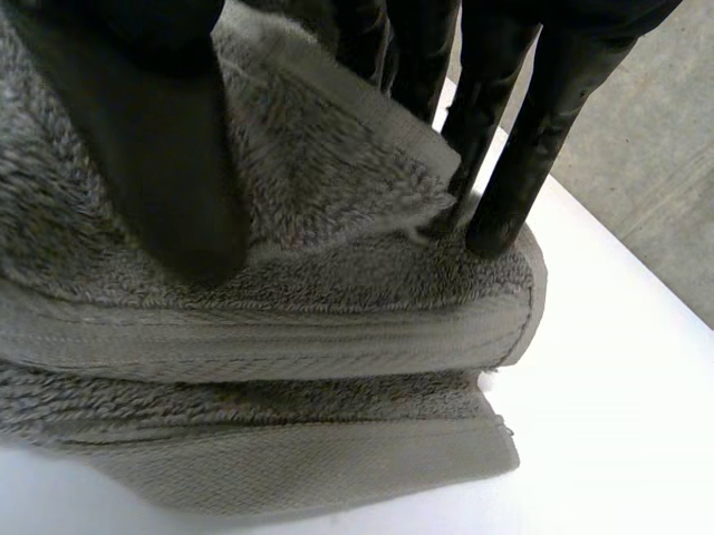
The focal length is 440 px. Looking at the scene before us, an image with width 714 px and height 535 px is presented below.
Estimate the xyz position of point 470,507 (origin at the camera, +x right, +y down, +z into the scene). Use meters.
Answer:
(0.063, 0.132, 0.235)

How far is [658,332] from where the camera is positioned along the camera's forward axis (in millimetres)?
407

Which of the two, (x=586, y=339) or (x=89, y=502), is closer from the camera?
(x=89, y=502)

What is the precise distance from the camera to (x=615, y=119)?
0.53 metres

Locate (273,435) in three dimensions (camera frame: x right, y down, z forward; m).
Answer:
(-0.034, 0.073, 0.186)

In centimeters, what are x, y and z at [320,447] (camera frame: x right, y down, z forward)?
(-1.4, 8.1, 19.3)

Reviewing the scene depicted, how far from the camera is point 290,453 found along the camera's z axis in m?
0.19

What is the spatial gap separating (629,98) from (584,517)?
1.561ft

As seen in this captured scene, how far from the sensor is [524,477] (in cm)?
25.9

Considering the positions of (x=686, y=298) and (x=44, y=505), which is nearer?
(x=44, y=505)

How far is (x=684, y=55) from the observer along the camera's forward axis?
0.48 meters

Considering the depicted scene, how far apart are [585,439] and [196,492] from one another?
0.817 ft

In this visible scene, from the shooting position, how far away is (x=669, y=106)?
48.9cm

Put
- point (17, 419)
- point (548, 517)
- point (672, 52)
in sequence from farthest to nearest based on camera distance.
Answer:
point (672, 52) → point (548, 517) → point (17, 419)

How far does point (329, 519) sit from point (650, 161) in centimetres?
52.6

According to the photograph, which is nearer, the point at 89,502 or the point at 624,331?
the point at 89,502

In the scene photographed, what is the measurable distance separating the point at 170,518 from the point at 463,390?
0.488ft

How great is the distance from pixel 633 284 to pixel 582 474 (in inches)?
10.11

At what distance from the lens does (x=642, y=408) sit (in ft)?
1.07

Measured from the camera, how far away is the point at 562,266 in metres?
0.42

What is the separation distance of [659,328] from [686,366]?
0.04 meters

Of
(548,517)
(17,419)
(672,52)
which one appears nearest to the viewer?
(17,419)

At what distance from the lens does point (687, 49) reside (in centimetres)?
47.6
